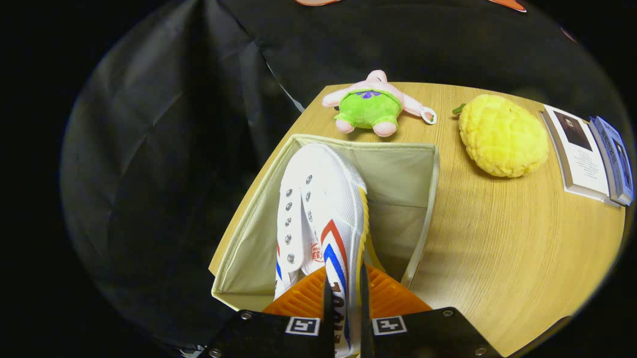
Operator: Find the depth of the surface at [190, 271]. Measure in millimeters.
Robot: approx. 718 millimeters
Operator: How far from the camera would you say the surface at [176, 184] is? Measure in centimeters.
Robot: approx. 69.0 centimeters
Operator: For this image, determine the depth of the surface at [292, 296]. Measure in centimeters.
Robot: approx. 9.3 centimeters
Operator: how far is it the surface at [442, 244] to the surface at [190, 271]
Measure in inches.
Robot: approx. 40.9 inches
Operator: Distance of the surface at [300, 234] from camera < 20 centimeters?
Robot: yes
